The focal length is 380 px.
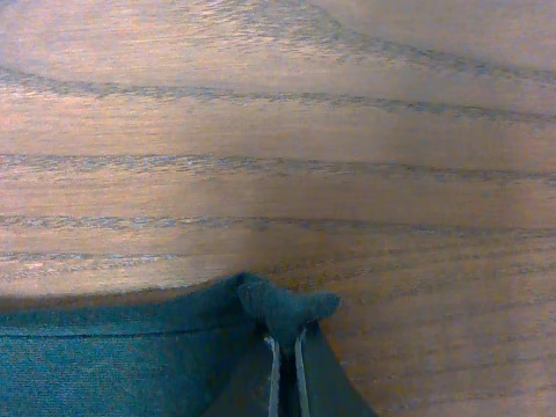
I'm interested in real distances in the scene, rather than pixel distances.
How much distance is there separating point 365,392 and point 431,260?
0.039 metres

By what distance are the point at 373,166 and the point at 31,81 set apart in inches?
4.08

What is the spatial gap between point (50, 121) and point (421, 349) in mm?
122

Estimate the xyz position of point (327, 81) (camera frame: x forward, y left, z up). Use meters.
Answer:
(0.107, -0.014, 0.036)

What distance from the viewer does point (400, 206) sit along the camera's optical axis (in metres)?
0.102

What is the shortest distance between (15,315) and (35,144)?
49 mm

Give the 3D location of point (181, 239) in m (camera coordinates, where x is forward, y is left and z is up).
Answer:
(0.104, 0.027, -0.008)

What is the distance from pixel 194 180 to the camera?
4.16 inches

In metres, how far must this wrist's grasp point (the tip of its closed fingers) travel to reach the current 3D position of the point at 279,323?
0.005

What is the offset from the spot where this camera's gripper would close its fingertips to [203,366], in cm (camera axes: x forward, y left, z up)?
(0.5, 2.1, -0.8)

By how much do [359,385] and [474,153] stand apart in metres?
0.069

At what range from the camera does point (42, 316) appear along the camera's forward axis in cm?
10.3

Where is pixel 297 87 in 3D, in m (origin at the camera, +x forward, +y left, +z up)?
(0.107, -0.006, 0.035)

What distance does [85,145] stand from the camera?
4.29 inches

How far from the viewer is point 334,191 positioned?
103 millimetres

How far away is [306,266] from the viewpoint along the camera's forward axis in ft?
0.332

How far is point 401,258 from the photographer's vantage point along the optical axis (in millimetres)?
100

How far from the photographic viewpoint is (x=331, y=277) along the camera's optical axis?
100mm

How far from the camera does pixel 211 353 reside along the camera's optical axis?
100 mm

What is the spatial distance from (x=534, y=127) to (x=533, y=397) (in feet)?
0.234

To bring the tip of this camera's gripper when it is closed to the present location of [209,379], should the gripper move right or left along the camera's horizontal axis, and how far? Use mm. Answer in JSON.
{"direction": "left", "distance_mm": 20}
